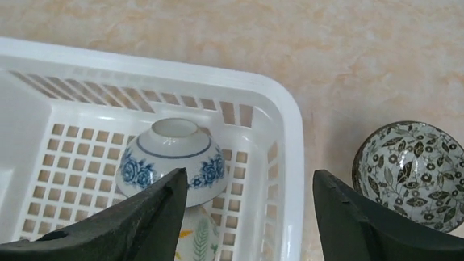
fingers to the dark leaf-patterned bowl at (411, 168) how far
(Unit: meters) 0.292 meters
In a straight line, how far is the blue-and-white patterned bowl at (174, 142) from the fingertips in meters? 0.170 meters
